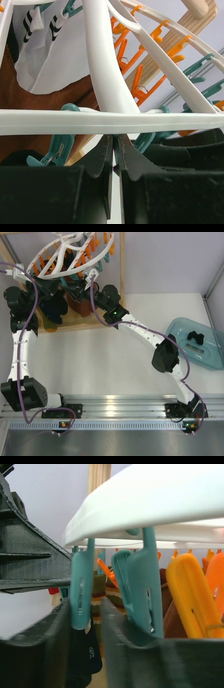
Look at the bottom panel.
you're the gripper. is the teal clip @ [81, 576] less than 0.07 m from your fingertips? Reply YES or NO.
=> YES
